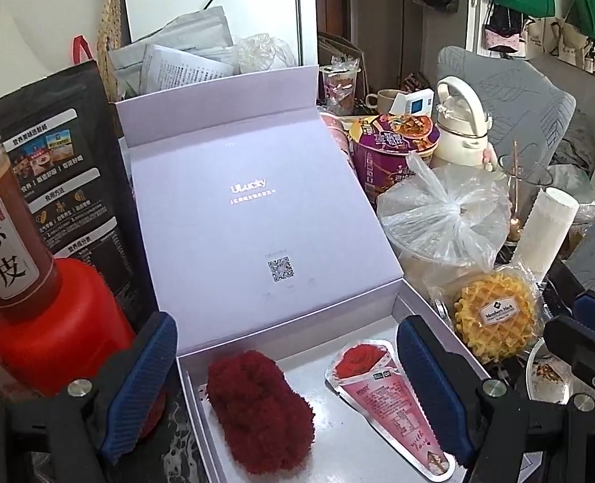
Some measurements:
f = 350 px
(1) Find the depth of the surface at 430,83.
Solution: About 2128 millimetres.
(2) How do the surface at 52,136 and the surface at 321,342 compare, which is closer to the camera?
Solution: The surface at 52,136 is the nearer one.
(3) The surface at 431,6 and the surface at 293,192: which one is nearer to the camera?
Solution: The closer one is the surface at 293,192.
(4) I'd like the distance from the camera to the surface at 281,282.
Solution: Approximately 298 millimetres.
